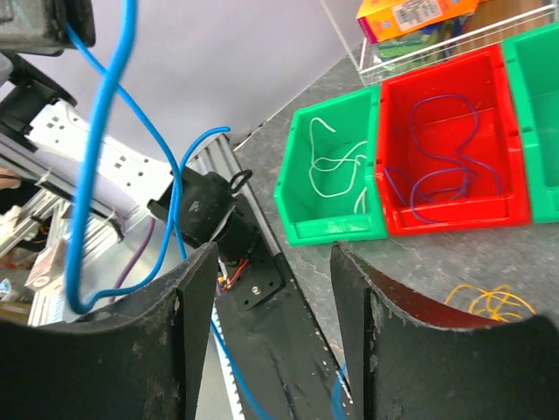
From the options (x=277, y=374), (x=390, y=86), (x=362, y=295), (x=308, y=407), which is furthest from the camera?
(x=390, y=86)

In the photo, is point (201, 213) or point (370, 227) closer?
point (370, 227)

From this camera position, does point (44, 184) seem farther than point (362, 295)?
Yes

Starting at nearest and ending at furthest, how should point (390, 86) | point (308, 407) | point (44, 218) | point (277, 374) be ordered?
point (308, 407) → point (277, 374) → point (390, 86) → point (44, 218)

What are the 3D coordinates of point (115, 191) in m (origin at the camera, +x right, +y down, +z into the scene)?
(-0.339, -0.040, 0.709)

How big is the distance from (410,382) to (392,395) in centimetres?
1.2

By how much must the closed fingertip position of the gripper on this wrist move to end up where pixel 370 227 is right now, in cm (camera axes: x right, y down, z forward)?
(9.8, 0.0, 20.2)

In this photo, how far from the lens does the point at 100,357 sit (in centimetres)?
5.2

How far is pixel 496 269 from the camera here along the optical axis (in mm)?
302

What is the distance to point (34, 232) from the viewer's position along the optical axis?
1.08 metres

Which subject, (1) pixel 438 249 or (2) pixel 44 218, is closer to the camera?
(1) pixel 438 249

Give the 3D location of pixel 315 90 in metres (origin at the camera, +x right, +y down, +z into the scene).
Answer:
(0.068, -0.215, 0.613)

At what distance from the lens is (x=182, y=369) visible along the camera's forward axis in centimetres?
9.4

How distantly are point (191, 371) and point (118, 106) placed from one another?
24.71 inches

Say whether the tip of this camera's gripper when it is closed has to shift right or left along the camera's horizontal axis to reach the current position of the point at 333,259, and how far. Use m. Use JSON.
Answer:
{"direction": "right", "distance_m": 0.026}

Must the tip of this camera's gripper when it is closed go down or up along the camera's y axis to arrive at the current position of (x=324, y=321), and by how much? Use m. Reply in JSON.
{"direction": "down", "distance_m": 0.101}

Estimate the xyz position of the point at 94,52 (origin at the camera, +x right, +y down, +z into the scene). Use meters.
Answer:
(-0.301, -0.259, 0.555)

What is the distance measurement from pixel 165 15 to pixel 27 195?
3.143ft

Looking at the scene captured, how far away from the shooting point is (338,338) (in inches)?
13.72

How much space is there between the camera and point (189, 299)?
0.336 ft

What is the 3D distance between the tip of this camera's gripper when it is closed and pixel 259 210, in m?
0.37

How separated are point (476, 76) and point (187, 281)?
0.39 metres

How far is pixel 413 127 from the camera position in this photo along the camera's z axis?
0.43 m

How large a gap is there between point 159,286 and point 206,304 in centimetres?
3.3

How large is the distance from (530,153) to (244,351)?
1.119 ft

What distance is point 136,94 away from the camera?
618mm

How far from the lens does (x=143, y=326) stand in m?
0.07
